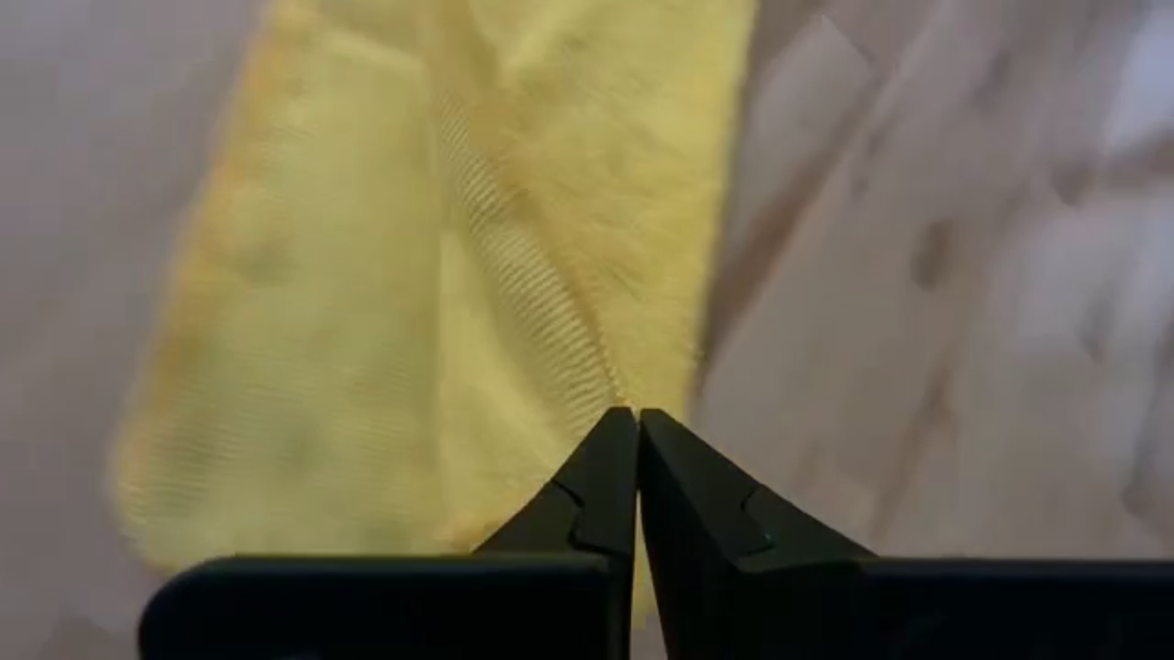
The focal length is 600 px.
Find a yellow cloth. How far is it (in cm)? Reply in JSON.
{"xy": [437, 292], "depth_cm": 18.4}
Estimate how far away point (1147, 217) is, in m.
0.350
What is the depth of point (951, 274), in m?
0.274
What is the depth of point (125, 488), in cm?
14.8
